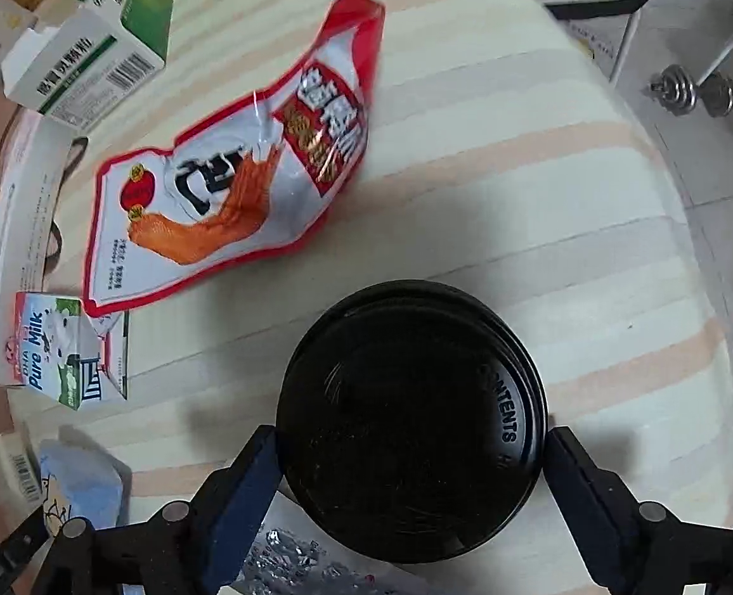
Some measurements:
Taking depth into account, the spot at [671, 398] and the spot at [150, 301] are 20.8 cm apart.
Taking depth into account, the spot at [616, 222] and the spot at [349, 127] are 10.3 cm apart.
Taking depth into account, the spot at [257, 584] and the spot at [305, 368] are 11.7 cm apart.
The distance from the camera to the spot at [150, 301] is 14.9 cm.
